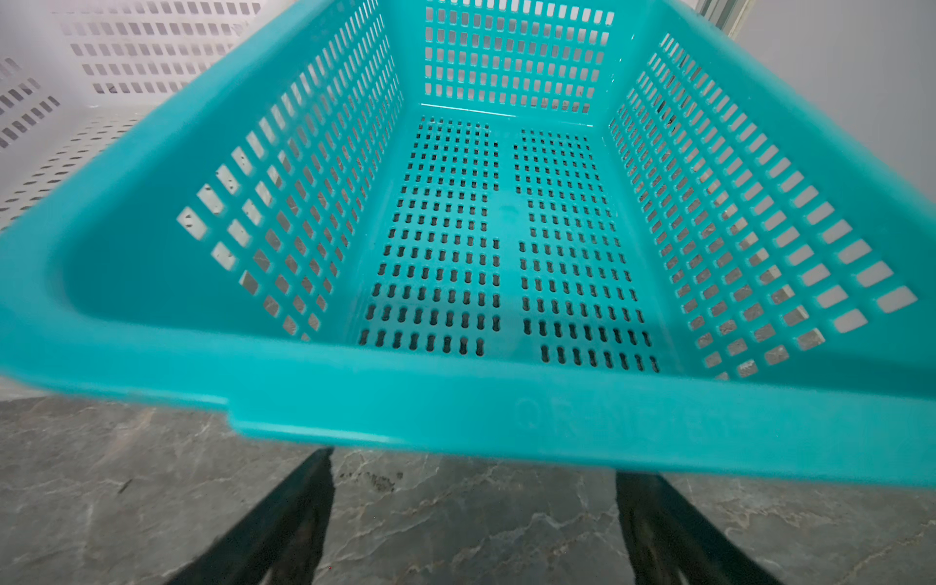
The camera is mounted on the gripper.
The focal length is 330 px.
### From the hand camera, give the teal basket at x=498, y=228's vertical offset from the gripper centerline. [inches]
up 0.5 inches

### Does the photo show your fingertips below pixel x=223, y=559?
no

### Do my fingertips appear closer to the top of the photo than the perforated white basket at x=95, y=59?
no

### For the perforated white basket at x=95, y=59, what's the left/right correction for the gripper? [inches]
left 12.8 inches

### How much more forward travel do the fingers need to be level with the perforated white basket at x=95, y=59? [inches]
approx. 11.0 inches

